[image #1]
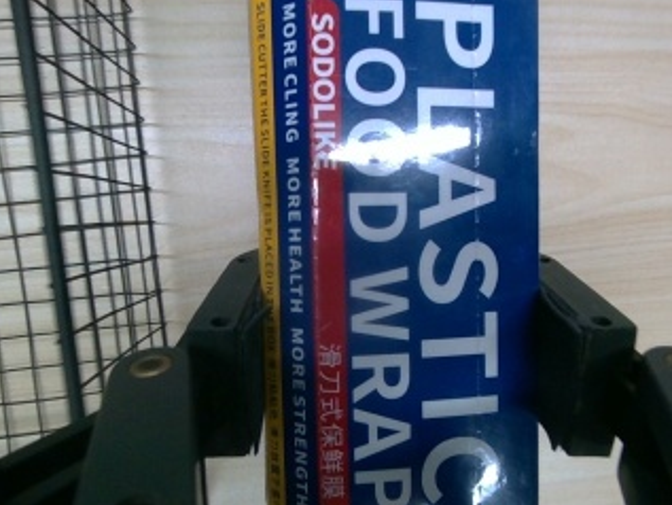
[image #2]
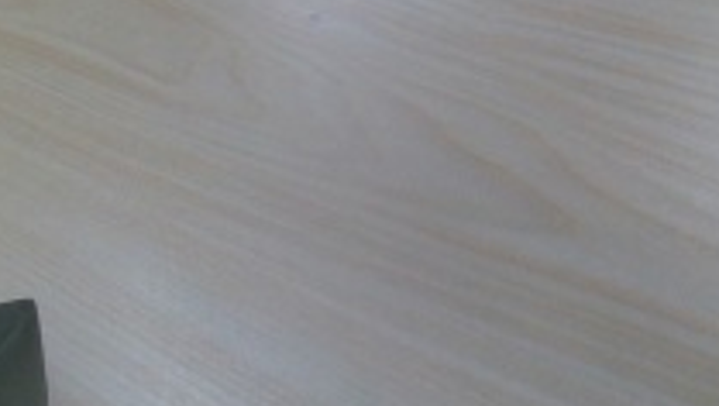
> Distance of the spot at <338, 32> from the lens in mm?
247 mm.
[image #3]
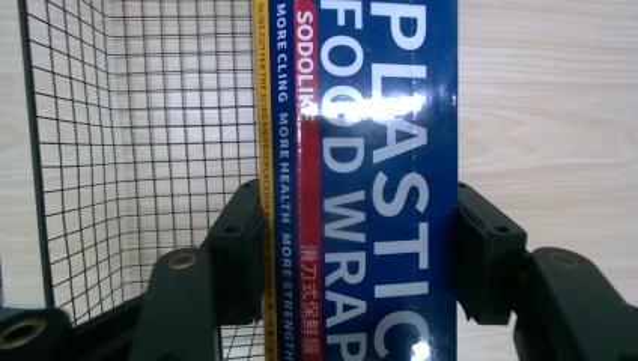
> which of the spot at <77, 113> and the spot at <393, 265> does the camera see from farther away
The spot at <77, 113>.
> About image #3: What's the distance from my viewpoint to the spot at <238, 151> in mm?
246 mm.
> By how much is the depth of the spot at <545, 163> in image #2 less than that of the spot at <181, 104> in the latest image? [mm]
32 mm.
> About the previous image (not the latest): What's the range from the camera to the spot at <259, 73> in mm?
236 mm.
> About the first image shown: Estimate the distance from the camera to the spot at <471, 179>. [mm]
78 mm.
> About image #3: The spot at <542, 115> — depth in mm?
259 mm.
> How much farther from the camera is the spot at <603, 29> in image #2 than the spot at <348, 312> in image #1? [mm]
164 mm.
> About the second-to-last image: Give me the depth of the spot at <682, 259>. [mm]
186 mm.
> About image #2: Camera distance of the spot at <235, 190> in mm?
206 mm.
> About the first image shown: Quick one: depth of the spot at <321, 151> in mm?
76 mm.
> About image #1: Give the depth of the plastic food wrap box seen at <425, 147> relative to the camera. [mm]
77 mm.
